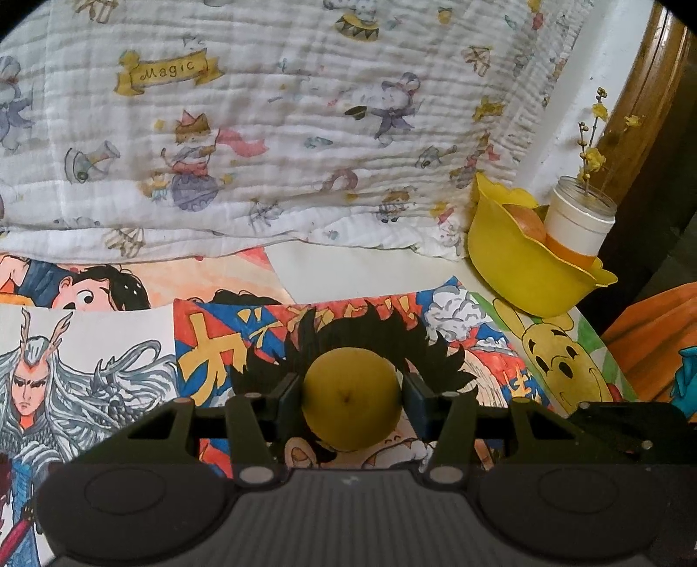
What's the length of the vector from the wavy-rimmed yellow plastic bowl near (519, 266) to pixel (113, 196)? Reply in plain English.
A string stretched from the wavy-rimmed yellow plastic bowl near (519, 266) to pixel (113, 196) would measure 37.9 centimeters.
How far back from the lens is pixel (444, 385)? Reply in plain English.
The depth of pixel (444, 385) is 23.9 centimeters.
Tell me the distance from the viewpoint to pixel (206, 401). Reply in plain English.
Pixel (206, 401) lies at roughly 16.5 centimeters from the camera.
Where in the image do you see a dull yellow round fruit, and how far from the camera (in cm)?
(352, 399), 13.4 centimeters
